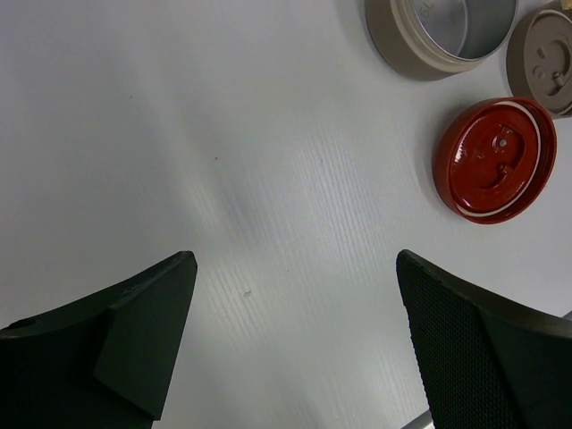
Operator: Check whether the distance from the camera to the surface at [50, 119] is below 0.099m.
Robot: nope
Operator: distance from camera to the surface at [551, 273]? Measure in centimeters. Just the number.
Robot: 39.4
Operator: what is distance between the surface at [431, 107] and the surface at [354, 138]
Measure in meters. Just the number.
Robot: 0.087
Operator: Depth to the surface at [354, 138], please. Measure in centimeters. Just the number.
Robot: 29.6
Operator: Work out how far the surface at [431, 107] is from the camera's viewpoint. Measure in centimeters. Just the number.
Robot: 32.1
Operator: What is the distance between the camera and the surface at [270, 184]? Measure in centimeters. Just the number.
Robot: 27.4
